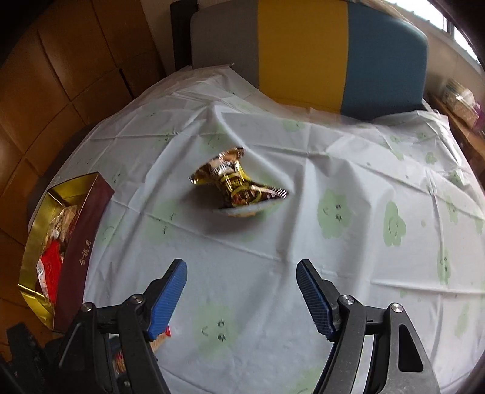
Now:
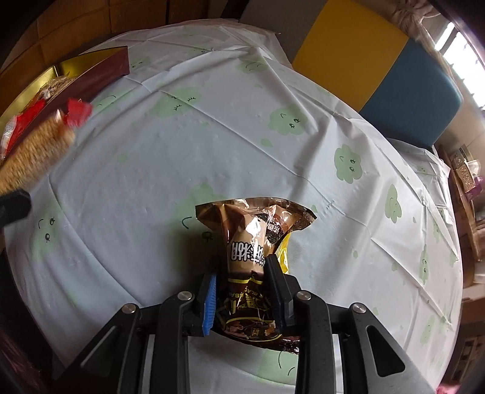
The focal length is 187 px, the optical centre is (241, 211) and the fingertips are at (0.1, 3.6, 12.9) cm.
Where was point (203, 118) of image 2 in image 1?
[188, 235]
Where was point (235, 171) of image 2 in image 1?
[228, 280]
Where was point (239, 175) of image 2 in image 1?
[232, 283]
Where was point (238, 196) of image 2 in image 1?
[236, 304]
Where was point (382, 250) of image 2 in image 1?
[386, 286]
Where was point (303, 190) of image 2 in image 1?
[290, 274]
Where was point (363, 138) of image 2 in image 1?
[345, 166]
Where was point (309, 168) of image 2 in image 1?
[291, 247]
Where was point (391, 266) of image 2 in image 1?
[399, 295]
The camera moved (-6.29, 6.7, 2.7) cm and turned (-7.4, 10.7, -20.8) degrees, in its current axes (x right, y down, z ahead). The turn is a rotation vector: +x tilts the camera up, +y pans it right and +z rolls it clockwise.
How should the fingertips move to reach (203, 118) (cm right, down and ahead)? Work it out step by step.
In image 1: (188, 235)
Lens distortion: too large to triangulate
Depth by eye ≈ 17.3 cm
Right of the camera ≈ -3.9 cm
Down from the camera ≈ -9.6 cm
From the fingertips = (right, down, depth) − fingertips = (-3.9, -9.6, 17.3) − (0.1, 3.6, 12.9) = (-4.0, -13.2, 4.4) cm
Would the fingertips close on that exact spot? no
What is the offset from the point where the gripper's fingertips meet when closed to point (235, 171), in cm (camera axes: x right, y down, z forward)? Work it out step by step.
In image 1: (228, 280)
Lens distortion: small
With the camera's turn undone = (228, 280) rotated by (7.4, -10.7, 20.8) degrees = (174, 241)
Disparity in y = 241 − 171 = 70 px
Pixels from centre = 241 − 211 = 30 px
Depth = (focal length × move down − pixels from centre × move ahead) ÷ disparity = (187 × 6.7 − 30 × 2.7) ÷ 70 = (1252.9 − 81) ÷ 70 = 1171.9 ÷ 70 = 16.7 cm
Right of the camera = (x − centre x) × depth ÷ focal length = (235 − 241) × 16.7 ÷ 187 = -0.5 cm
Down from the camera = (y − centre y) × depth ÷ focal length = (171 − 211) × 16.7 ÷ 187 = -3.6 cm
From the fingertips = (right, down, depth) − fingertips = (-0.5, -3.6, 16.7) − (0.1, 3.6, 12.9) = (-0.6, -7.2, 3.8) cm
Would the fingertips close on that exact spot? no
